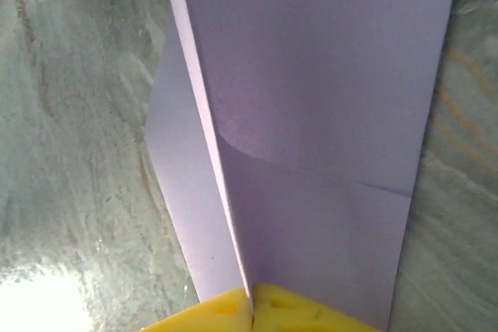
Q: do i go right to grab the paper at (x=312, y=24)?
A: yep
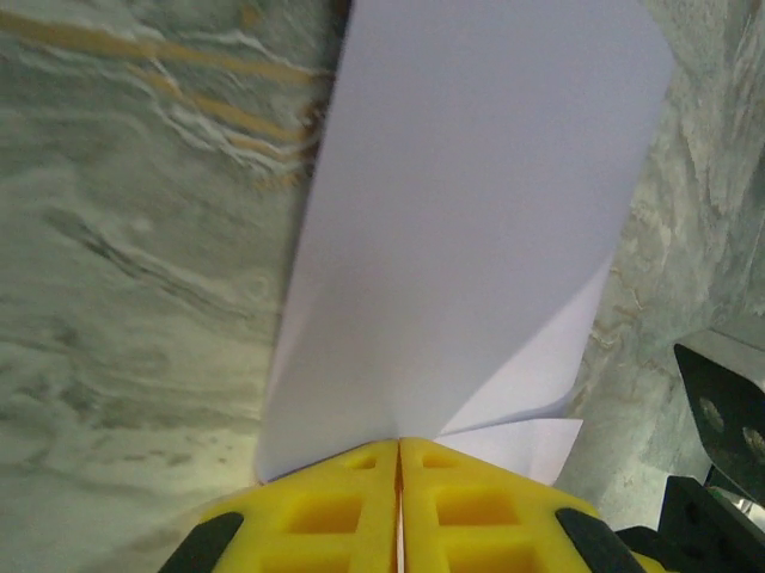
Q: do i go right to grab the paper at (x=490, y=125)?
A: yep
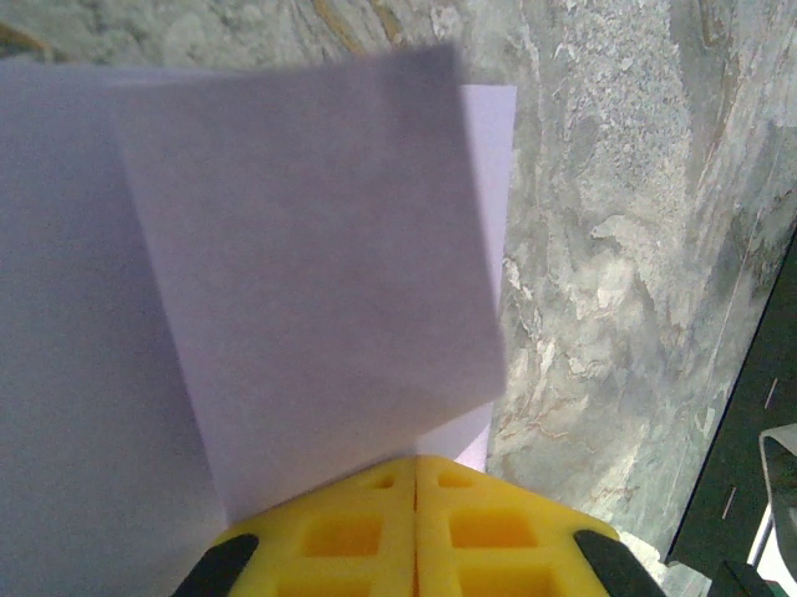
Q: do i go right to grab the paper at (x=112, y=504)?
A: nope
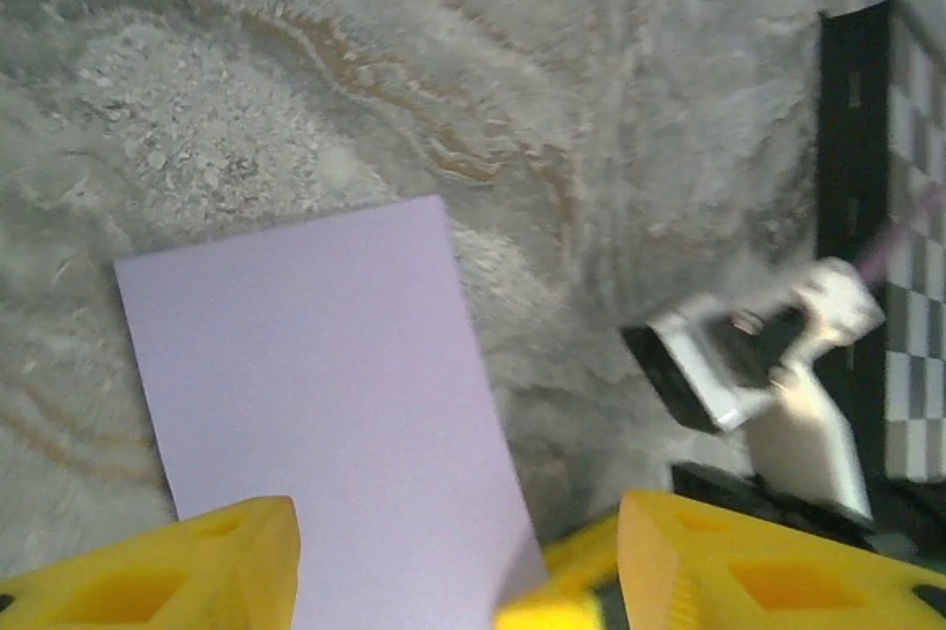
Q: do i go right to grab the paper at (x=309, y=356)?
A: nope
